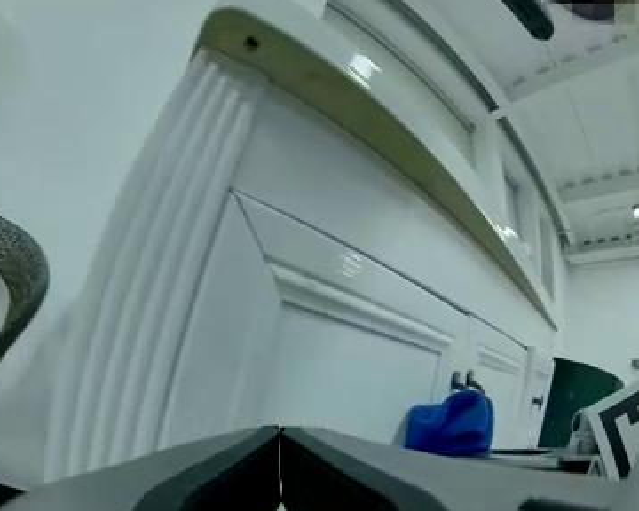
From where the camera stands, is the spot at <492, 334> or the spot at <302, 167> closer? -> the spot at <302, 167>
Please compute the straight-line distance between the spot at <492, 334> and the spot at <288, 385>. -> 12.8 inches
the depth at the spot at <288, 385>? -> 5.9 inches
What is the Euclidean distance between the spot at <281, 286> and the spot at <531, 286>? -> 19.4 inches
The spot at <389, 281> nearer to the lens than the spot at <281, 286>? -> no
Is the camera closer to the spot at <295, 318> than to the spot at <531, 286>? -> yes
